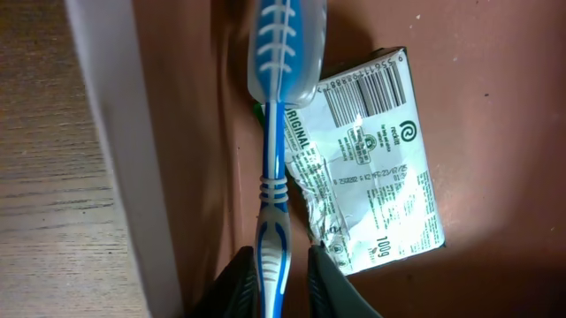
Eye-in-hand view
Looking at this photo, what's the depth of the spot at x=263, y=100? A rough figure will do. About 0.09 m.
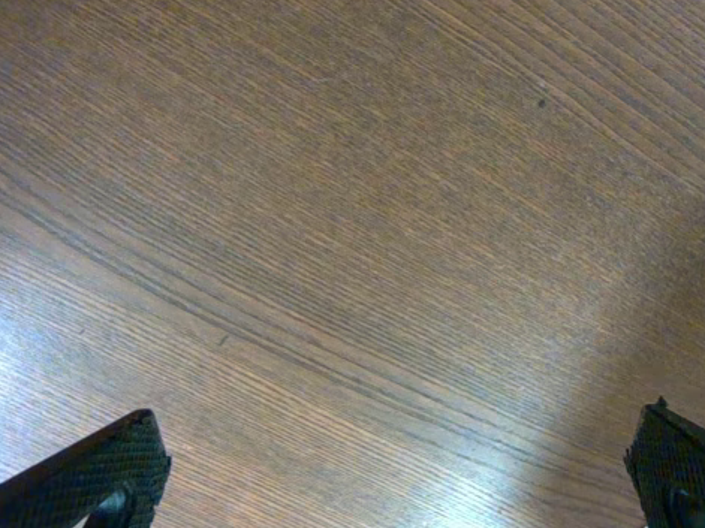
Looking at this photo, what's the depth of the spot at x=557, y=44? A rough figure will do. About 0.21 m.
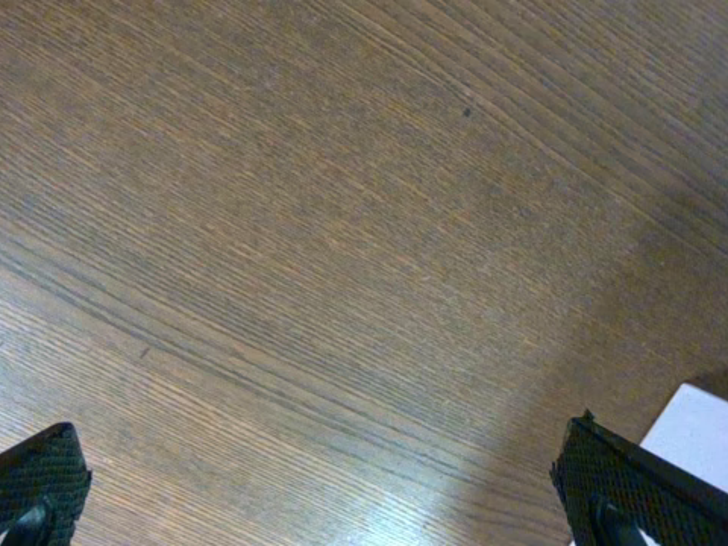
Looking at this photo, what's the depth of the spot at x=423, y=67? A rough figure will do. About 0.22 m.
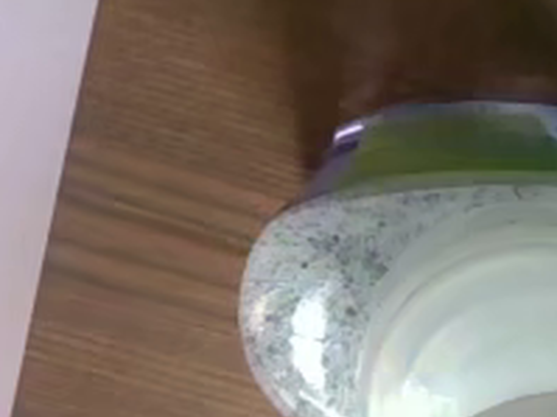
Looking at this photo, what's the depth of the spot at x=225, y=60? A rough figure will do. About 0.23 m.
